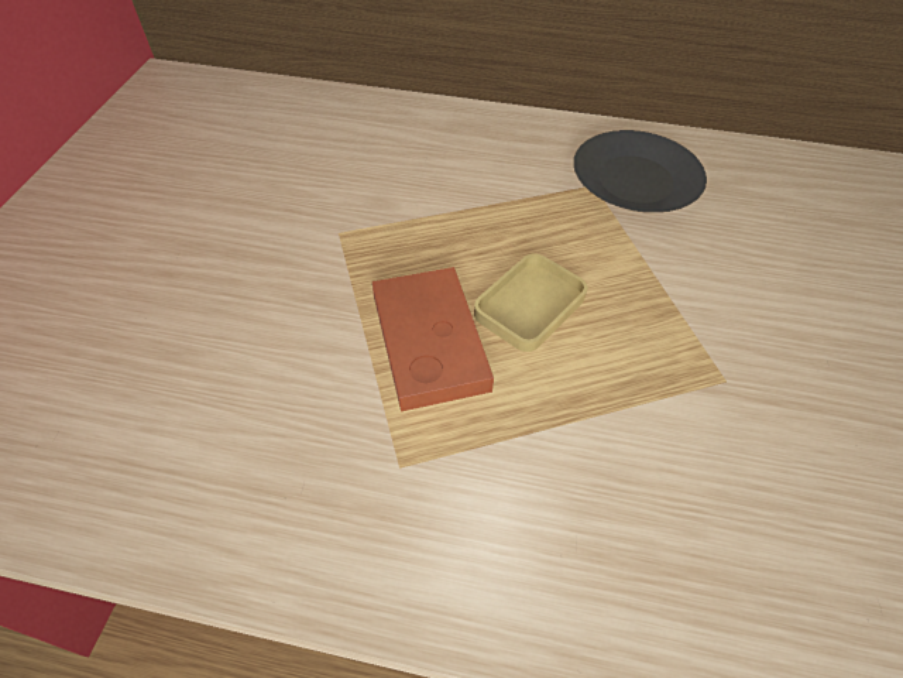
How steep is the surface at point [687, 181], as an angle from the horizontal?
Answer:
25 deg
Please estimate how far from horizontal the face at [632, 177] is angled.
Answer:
0 deg
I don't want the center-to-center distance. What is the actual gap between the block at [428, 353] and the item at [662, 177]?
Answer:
26.2 cm
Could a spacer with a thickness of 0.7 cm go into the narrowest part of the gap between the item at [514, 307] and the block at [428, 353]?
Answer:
yes
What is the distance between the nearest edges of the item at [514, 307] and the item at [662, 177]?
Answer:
15.0 cm
